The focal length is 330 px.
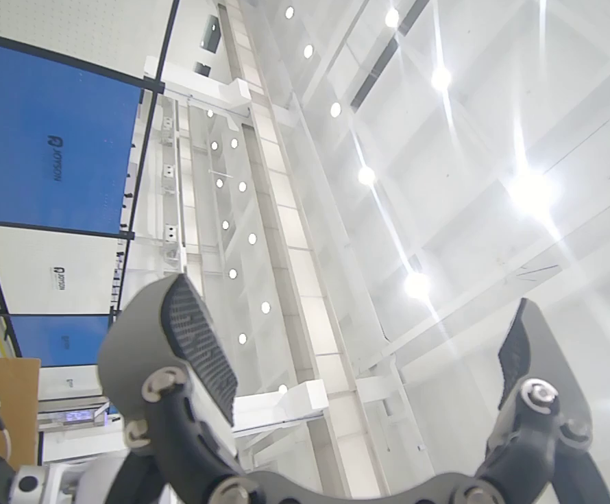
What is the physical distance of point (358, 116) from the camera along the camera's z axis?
18.161 feet

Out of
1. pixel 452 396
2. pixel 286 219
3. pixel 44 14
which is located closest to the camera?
pixel 44 14

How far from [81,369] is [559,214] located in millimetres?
6167

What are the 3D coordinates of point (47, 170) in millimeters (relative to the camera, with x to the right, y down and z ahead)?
(-1765, -555, 2510)

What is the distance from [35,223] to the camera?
111.51 inches

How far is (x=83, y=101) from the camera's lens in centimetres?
222.4

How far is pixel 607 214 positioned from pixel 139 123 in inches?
155.85

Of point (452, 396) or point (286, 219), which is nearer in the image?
point (452, 396)

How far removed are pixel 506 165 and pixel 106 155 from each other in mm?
3755

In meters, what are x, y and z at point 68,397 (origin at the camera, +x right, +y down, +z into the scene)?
(-3.648, 2.230, 5.251)

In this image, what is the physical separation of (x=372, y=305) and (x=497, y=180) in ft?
8.287

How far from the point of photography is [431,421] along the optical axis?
3.923 metres

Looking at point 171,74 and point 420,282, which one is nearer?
point 420,282

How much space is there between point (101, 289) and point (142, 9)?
2.636 metres

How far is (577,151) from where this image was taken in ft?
9.486

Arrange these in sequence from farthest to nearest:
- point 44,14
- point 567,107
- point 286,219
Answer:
point 286,219 → point 567,107 → point 44,14

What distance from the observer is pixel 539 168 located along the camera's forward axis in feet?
10.480

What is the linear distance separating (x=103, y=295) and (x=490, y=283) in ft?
13.816

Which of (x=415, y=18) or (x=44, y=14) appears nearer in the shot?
(x=44, y=14)

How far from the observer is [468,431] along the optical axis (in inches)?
135.80

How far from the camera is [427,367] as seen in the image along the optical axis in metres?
4.034

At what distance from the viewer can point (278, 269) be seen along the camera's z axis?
6157mm

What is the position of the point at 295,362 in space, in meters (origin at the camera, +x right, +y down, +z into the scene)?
(-0.163, 1.901, 5.577)
